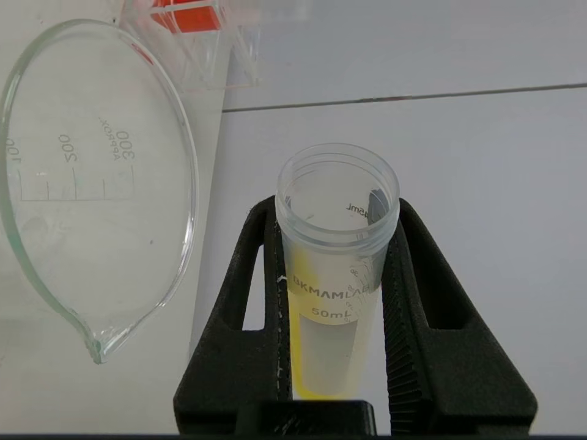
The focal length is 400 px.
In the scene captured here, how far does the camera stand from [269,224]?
4.56 inches

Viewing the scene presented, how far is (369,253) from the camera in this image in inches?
4.04

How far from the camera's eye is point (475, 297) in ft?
1.09

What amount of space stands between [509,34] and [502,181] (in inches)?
6.46

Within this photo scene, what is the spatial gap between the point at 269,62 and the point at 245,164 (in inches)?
5.16

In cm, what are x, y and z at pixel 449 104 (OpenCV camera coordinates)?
(15.5, -11.5, 39.6)

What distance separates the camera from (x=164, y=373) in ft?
1.04

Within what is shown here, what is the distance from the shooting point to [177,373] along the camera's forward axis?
13.19 inches

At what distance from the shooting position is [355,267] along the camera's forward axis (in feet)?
0.34

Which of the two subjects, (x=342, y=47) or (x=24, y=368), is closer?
(x=24, y=368)

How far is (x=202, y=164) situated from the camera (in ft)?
1.30

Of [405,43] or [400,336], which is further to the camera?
[405,43]

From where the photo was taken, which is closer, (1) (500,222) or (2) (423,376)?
(2) (423,376)

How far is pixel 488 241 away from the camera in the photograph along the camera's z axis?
1.134 ft

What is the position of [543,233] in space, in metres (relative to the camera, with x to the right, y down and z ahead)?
(0.215, 0.012, 0.338)

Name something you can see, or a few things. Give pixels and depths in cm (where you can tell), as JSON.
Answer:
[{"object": "beaker", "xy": [92, 184]}, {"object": "tube", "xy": [331, 280], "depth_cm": 10.8}]

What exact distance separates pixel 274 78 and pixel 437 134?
0.628 ft

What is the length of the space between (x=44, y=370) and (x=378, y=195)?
0.640ft
